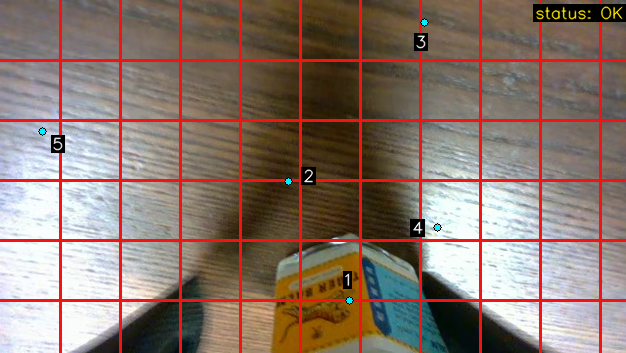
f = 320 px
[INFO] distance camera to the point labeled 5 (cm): 7.2
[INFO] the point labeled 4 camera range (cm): 8.7
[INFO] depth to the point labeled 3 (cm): 6.3
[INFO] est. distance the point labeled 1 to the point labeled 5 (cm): 7.9
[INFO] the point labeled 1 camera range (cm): 6.9
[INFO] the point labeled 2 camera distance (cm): 7.9
